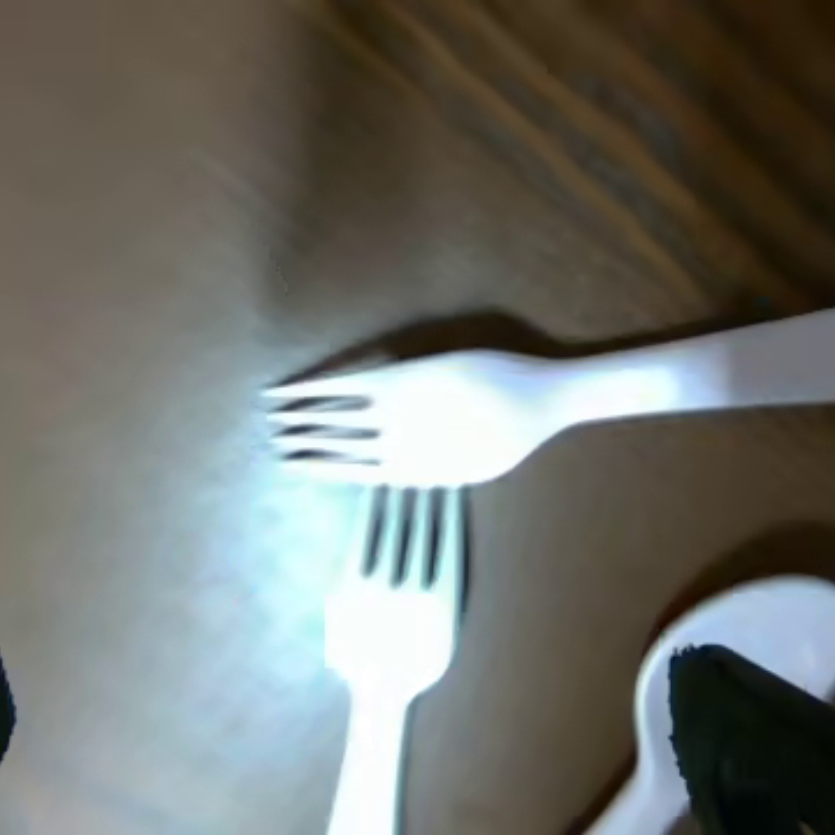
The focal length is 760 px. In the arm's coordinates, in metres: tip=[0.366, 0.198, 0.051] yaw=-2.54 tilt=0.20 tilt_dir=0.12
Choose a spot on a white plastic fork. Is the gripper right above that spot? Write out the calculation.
White plastic fork: pixel (395, 604)
Spot straight below the gripper: (378, 481)
Error right in the picture ≈ 0.005 m
Error up in the picture ≈ -0.028 m
Picture right, in the arm's axes = (cos(yaw), sin(yaw)) = (cos(-2.54), sin(-2.54)) = (-0.824, -0.566)
Picture up, in the arm's axes = (-sin(yaw), cos(yaw)) = (0.566, -0.824)
Move = error right * picture right + error up * picture up = 0.005 * (-0.824, -0.566) + (-0.028) * (0.566, -0.824) = (-0.020, 0.020) m
Target = tip + move = (0.366, 0.198) + (-0.020, 0.020) = (0.346, 0.218) m
Distance to move = sqrt((-0.020)^2 + 0.020^2) = 0.028 m
Lined up (within 0.02 m)? 0.028 >= 0.02, so no
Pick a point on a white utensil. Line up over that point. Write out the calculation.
White utensil: pixel (446, 418)
Spot straight below the gripper: (378, 481)
Error right in the picture ≈ 0.013 m
Error up in the picture ≈ 0.015 m
Picture right, in the arm's axes = (cos(yaw), sin(yaw)) = (cos(-2.54), sin(-2.54)) = (-0.824, -0.566)
Picture up, in the arm's axes = (-sin(yaw), cos(yaw)) = (0.566, -0.824)
Move = error right * picture right + error up * picture up = 0.013 * (-0.824, -0.566) + 0.015 * (0.566, -0.824) = (-0.002, -0.020) m
Target = tip + move = (0.366, 0.198) + (-0.002, -0.020) = (0.364, 0.178) m
Distance to move = sqrt((-0.002)^2 + (-0.020)^2) = 0.02010 m
Lined up before the move (within 0.02 m)? 0.02010 >= 0.02, so no
